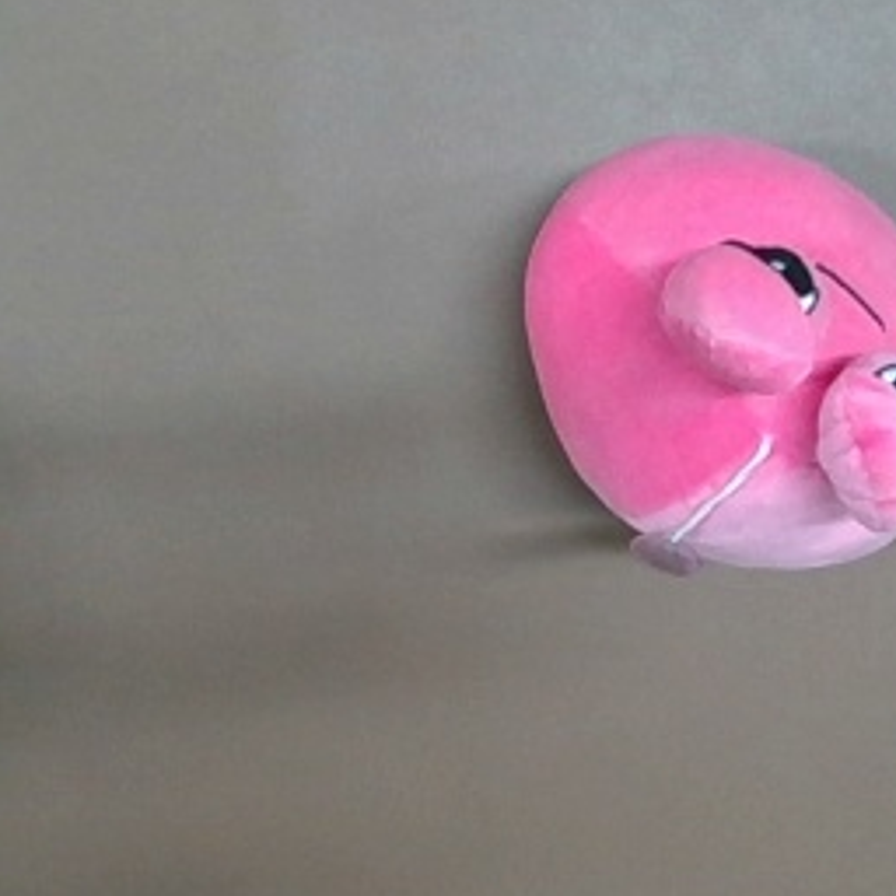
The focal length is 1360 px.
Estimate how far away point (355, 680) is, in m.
0.636
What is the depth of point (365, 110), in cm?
58.6
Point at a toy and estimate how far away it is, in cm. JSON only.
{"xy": [747, 358], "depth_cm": 41.2}
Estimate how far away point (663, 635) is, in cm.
62.7
